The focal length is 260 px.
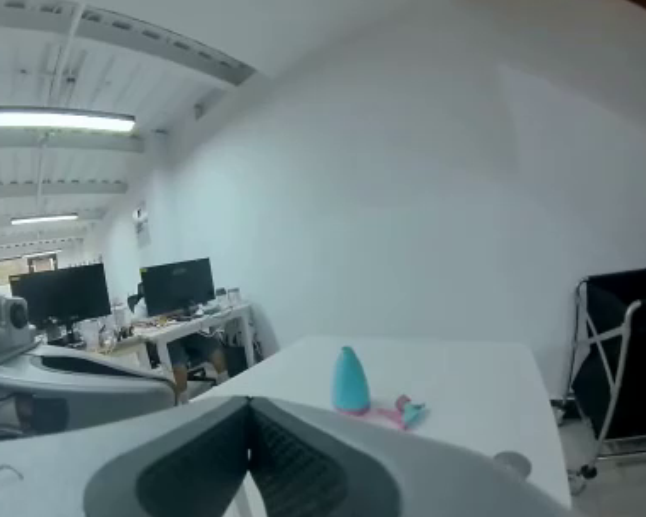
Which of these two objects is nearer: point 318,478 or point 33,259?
point 318,478

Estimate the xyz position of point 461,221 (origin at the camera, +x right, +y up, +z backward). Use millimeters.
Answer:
(707, 182, -1299)

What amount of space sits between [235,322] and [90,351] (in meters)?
1.101

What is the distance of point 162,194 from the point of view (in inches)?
93.21

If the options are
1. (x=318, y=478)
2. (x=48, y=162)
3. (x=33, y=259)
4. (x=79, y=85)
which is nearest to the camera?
(x=318, y=478)

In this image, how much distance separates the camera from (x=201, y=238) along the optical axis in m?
2.280

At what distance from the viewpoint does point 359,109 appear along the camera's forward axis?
4.739 feet

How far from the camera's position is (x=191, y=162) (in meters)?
2.227

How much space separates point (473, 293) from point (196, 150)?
2.481 metres

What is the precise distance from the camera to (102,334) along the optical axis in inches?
42.47

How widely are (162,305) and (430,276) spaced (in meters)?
1.665

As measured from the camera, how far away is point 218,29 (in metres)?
1.121

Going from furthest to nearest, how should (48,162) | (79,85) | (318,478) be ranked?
(48,162) > (79,85) > (318,478)

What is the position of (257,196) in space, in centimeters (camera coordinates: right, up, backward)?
(-48.4, 47.9, -188.9)

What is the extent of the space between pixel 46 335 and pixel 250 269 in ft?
4.917

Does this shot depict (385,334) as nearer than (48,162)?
Yes

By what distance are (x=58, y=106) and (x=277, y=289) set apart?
2.527 m

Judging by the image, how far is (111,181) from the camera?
3.045 m

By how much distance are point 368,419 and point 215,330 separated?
1.952 m

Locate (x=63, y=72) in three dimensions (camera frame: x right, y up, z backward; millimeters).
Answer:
(-1779, 1445, -1020)

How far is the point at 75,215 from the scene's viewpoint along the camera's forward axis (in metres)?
2.909

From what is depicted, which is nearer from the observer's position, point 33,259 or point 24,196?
point 24,196

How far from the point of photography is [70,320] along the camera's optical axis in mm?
982
